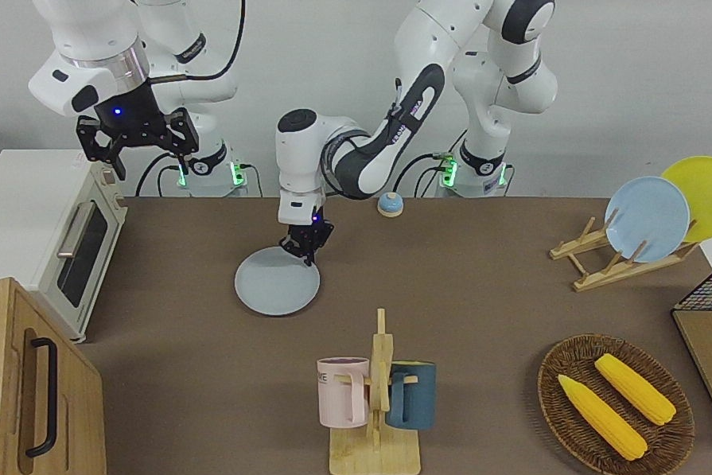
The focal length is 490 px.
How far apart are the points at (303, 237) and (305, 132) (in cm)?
24.8
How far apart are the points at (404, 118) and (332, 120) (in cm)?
13.9
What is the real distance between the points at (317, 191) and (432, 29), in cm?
33.7
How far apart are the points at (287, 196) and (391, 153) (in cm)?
21.8
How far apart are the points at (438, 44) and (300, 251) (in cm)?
48.3
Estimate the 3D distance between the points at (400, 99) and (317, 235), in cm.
34.4
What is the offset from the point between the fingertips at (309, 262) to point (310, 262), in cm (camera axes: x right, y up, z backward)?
0.5, -0.1, 1.3
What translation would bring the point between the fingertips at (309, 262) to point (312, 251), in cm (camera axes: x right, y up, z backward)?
1.0, 2.3, 3.7
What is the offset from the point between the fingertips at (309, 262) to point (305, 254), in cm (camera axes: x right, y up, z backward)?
-0.3, 1.7, 4.5
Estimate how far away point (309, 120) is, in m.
0.84
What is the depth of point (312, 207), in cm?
92.1
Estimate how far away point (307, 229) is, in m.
0.99
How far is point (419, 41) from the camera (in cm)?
80.8
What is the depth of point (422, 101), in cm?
82.2
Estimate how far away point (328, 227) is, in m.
1.07
